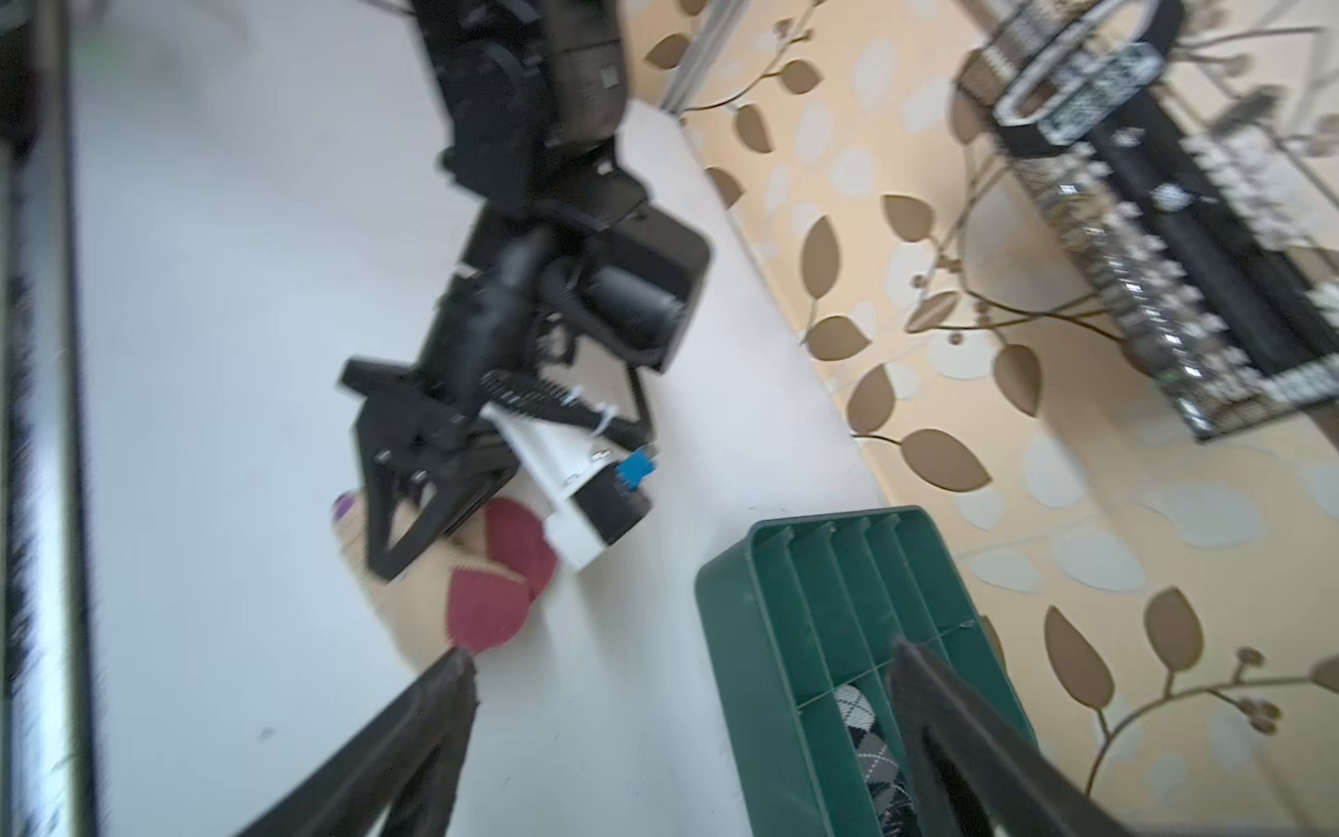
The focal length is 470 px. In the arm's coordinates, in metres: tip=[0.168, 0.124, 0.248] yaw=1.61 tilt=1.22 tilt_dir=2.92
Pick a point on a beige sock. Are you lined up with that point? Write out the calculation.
Beige sock: pixel (478, 602)
Where the gripper would land if lowered straight down: (410, 757)
Gap right in the image ≈ 0.001 m
Gap up in the image ≈ 0.060 m
Image right, in the arm's axes = (cos(yaw), sin(yaw)) = (cos(1.61), sin(1.61)) = (-0.039, 0.999)
Image up, in the arm's axes = (-sin(yaw), cos(yaw)) = (-0.999, -0.039)
Move = gap right × image right + gap up × image up = 0.001 × (-0.039, 0.999) + 0.060 × (-0.999, -0.039) = (-0.060, -0.001) m
New position = tip + move = (0.168, 0.124) + (-0.060, -0.001) = (0.108, 0.123) m
Distance to move = √((-0.060)² + (-0.001)²) = 0.060 m
Lined up (within 0.02 m)? 0.060 ≥ 0.02, so no
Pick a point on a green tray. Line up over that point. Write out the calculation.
Green tray: pixel (724, 616)
Where the gripper would land if lowered straight down: (410, 757)
Gap right in the image ≈ 0.185 m
Gap up in the image ≈ 0.087 m
Image right, in the arm's axes = (cos(yaw), sin(yaw)) = (cos(1.61), sin(1.61)) = (-0.039, 0.999)
Image up, in the arm's axes = (-sin(yaw), cos(yaw)) = (-0.999, -0.039)
Move = gap right × image right + gap up × image up = 0.185 × (-0.039, 0.999) + 0.087 × (-0.999, -0.039) = (-0.094, 0.181) m
New position = tip + move = (0.168, 0.124) + (-0.094, 0.181) = (0.074, 0.305) m
Distance to move = √((-0.094)² + 0.181²) = 0.204 m
Lined up already (within 0.02 m)? 0.204 ≥ 0.02, so no
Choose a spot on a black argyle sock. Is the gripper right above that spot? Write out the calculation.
Black argyle sock: pixel (865, 731)
Where the gripper would land if lowered straight down: (410, 757)
Gap right in the image ≈ 0.297 m
Gap up in the image ≈ 0.021 m
Image right, in the arm's axes = (cos(yaw), sin(yaw)) = (cos(1.61), sin(1.61)) = (-0.039, 0.999)
Image up, in the arm's axes = (-sin(yaw), cos(yaw)) = (-0.999, -0.039)
Move = gap right × image right + gap up × image up = 0.297 × (-0.039, 0.999) + 0.021 × (-0.999, -0.039) = (-0.033, 0.296) m
New position = tip + move = (0.168, 0.124) + (-0.033, 0.296) = (0.135, 0.420) m
Distance to move = √((-0.033)² + 0.296²) = 0.298 m
Lined up (within 0.02 m)? 0.298 ≥ 0.02, so no
